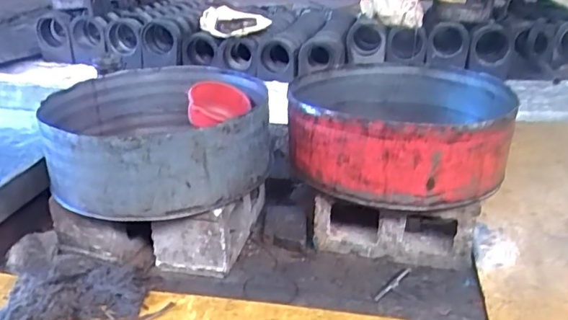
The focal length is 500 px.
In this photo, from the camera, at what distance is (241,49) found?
274.4 centimetres

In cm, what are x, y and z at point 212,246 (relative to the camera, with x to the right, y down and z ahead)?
(-16.4, 19.7, 115.1)

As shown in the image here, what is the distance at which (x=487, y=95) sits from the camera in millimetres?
1327

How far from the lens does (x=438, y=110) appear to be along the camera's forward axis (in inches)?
56.25

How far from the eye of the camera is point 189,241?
115.8 cm

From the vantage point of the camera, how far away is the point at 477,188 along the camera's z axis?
1.129m

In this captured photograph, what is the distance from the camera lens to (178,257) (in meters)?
1.183

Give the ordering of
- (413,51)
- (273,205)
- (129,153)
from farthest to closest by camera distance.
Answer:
(413,51)
(273,205)
(129,153)

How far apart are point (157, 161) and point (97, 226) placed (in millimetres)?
297

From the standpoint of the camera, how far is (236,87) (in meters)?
1.448

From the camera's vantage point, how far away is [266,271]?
1.193m

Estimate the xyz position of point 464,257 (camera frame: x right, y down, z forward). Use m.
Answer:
(0.425, 0.230, 1.182)

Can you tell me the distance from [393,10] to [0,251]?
7.266 ft

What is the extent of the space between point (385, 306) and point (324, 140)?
38.0 cm

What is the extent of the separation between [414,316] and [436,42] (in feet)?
6.233

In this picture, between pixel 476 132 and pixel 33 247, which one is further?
pixel 33 247

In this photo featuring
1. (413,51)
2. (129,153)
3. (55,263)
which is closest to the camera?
(129,153)

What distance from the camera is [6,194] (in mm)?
1271

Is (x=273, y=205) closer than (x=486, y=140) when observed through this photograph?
No

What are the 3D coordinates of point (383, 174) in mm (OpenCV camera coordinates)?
(209, 31, 1057)

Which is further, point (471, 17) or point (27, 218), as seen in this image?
point (471, 17)

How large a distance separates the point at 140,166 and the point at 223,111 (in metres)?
0.464

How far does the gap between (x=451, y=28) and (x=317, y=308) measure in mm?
1973
